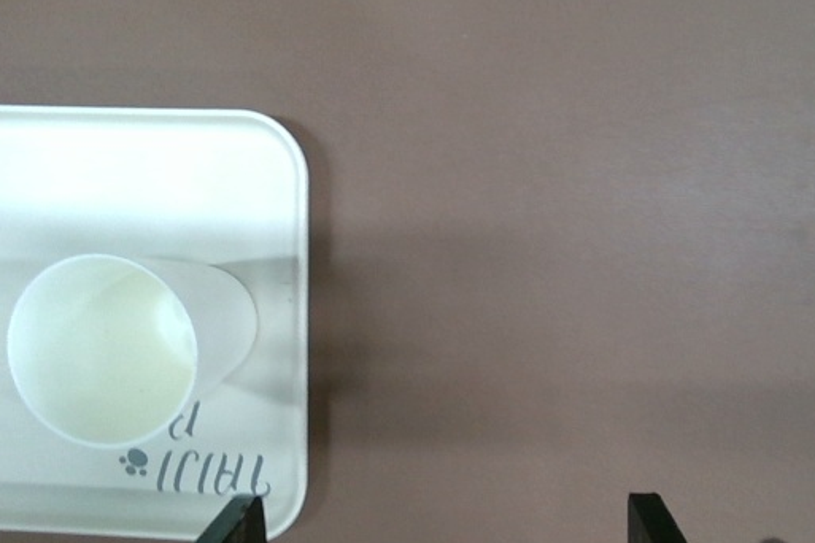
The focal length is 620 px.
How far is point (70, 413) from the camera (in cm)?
25.9
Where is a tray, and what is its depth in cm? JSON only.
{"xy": [170, 183], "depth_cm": 31.2}
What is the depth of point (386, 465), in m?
0.324
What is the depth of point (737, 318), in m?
0.307
